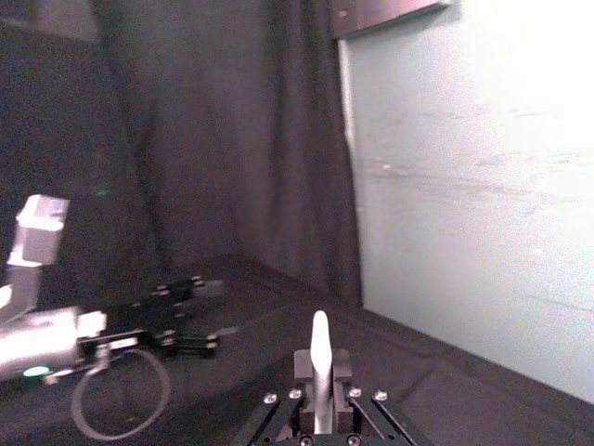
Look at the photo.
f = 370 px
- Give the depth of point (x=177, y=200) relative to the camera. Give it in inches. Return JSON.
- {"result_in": 33.1}
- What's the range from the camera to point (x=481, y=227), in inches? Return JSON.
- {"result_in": 28.4}
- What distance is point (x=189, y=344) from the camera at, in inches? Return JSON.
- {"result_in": 14.4}
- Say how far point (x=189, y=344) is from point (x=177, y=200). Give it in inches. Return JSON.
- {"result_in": 21.0}
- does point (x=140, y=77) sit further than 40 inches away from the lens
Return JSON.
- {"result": false}
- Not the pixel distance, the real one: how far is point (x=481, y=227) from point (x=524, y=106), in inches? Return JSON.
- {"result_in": 9.2}
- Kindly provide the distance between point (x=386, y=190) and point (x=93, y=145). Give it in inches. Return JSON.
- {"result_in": 25.4}
